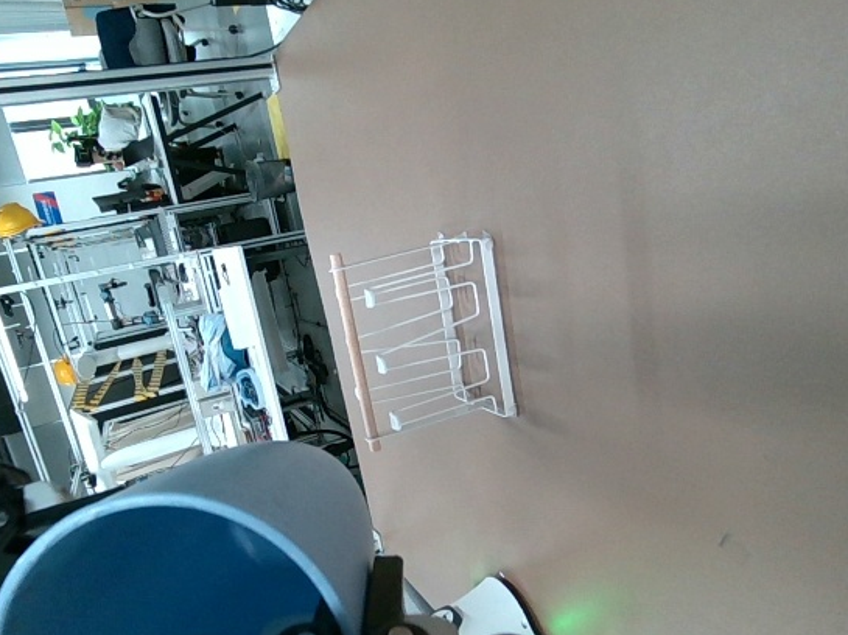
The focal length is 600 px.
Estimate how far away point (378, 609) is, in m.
0.13
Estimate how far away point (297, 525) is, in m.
0.13
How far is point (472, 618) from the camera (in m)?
0.94
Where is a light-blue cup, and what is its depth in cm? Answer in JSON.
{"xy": [224, 548], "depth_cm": 20.0}
